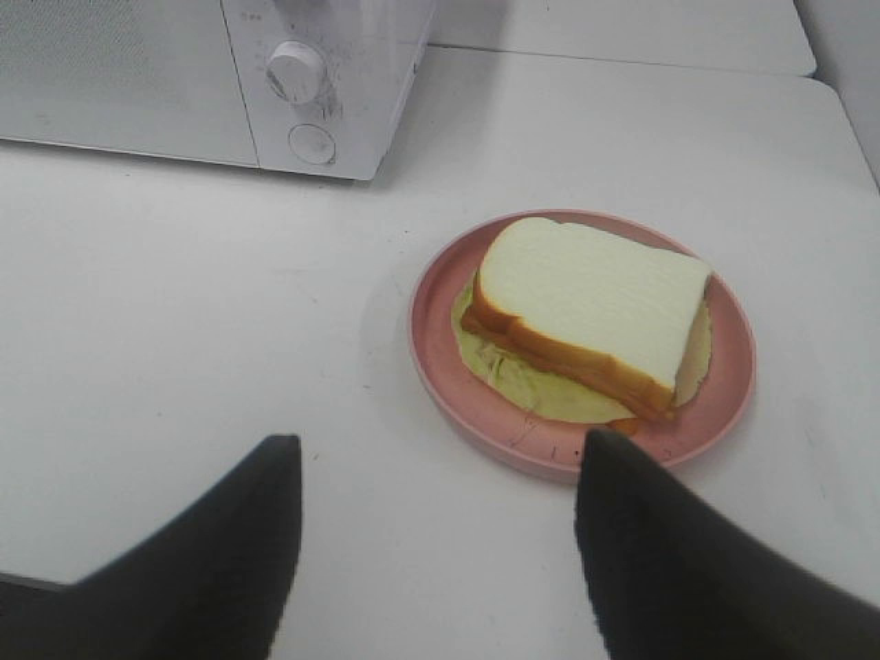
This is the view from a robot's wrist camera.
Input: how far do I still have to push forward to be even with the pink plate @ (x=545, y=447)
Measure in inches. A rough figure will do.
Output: 9 in
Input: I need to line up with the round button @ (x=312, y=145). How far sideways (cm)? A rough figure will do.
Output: left: 9 cm
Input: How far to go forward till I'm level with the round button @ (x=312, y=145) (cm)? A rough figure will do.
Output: 42 cm
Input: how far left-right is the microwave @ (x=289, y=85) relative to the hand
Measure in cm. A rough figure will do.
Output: left: 9 cm
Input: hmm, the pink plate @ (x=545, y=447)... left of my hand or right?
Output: right
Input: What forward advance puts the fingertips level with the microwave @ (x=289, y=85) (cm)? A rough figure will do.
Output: 38 cm
